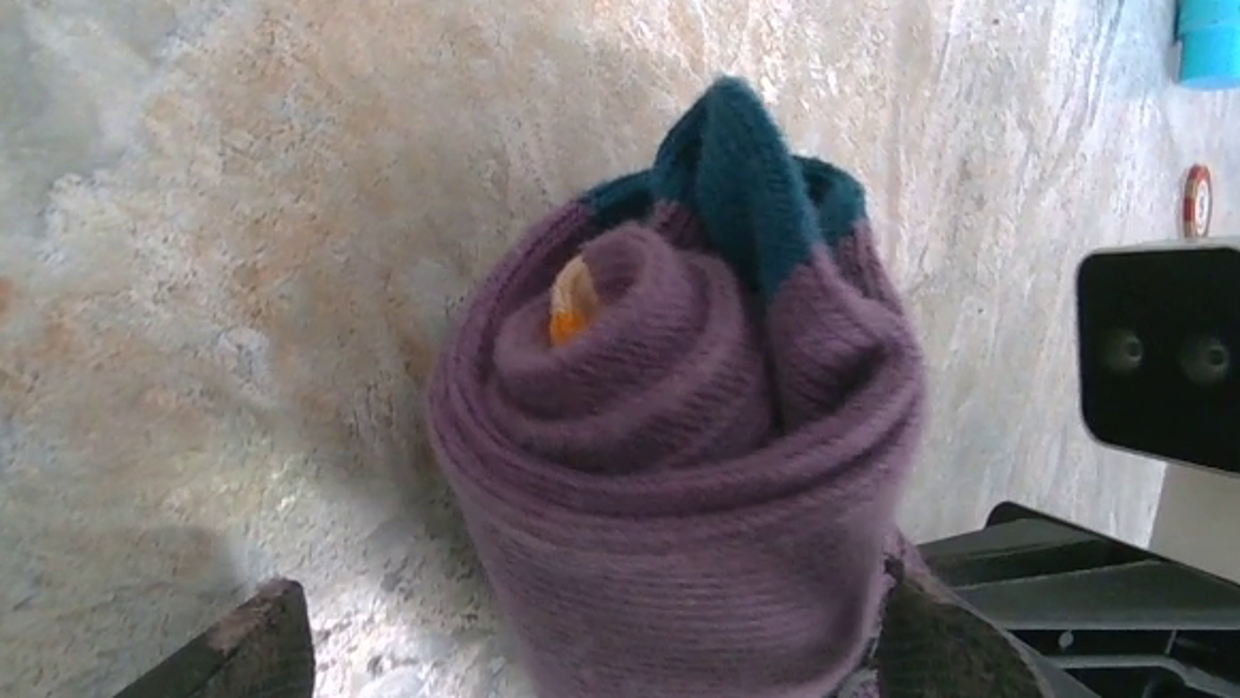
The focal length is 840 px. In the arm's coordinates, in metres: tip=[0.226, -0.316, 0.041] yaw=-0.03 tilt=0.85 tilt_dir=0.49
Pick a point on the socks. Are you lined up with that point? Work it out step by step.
Socks: at (686, 524)
Spot straight below the gripper: (598, 622)
Error right in the image: about 0.000 m
Error up in the image: about 0.015 m
Image right, in the arm's axes = (cos(yaw), sin(yaw)) = (cos(-0.03), sin(-0.03)) = (1.000, -0.030)
Image up, in the arm's axes = (-sin(yaw), cos(yaw)) = (0.030, 1.000)
Move = error right * image right + error up * image up = 0.000 * (1.000, -0.030) + 0.015 * (0.030, 1.000) = (0.000, 0.015) m
New position = tip + move = (0.226, -0.316) + (0.000, 0.015) = (0.226, -0.301) m
Length of the move = sqrt(0.000^2 + 0.015^2) = 0.015 m
Lined up (within 0.02 m)? 0.015 < 0.02, so yes
